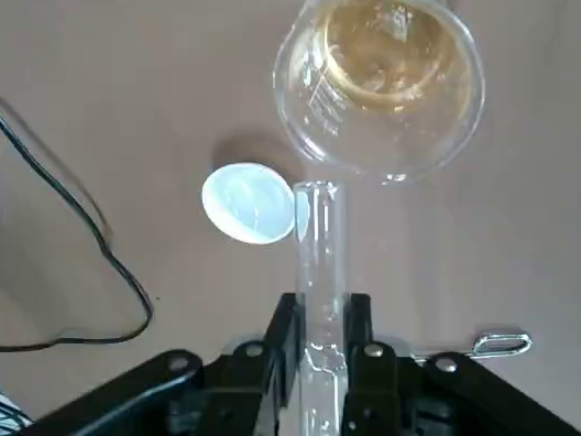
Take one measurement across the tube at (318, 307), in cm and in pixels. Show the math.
True span ≈ 1.3 cm
Edges: (303, 308), (344, 307)
Span in the image = √((344 - 303)² + (308 - 307)²) = 41 px
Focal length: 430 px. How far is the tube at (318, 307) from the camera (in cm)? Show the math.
Distance from the camera = focal length · true span / span in the image = 430 · 1.3 / 41 = 13.6 cm
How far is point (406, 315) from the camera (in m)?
0.376
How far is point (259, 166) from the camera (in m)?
0.275
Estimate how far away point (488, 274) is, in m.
0.339
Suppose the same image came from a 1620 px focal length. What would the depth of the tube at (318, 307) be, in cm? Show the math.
Distance from the camera = focal length · true span / span in the image = 1620 · 1.3 / 41 = 51.4 cm
